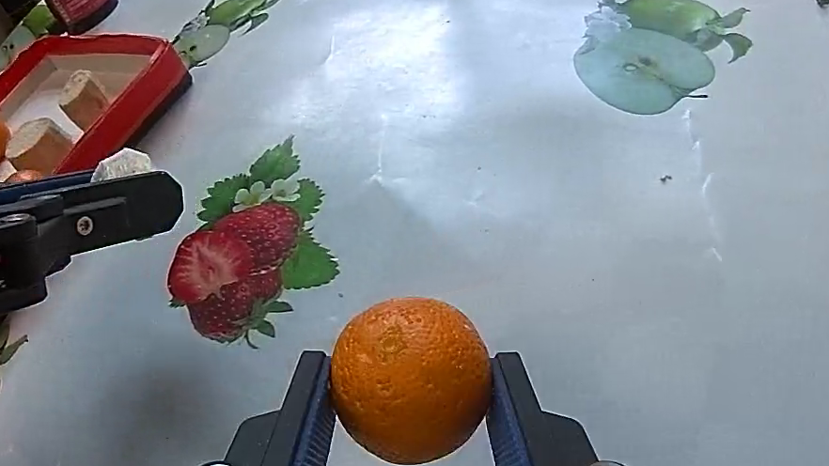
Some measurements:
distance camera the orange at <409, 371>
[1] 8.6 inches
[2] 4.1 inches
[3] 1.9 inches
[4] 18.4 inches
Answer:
2
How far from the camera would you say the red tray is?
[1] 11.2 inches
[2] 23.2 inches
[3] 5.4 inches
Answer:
1
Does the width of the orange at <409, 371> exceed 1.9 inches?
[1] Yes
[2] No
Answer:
2
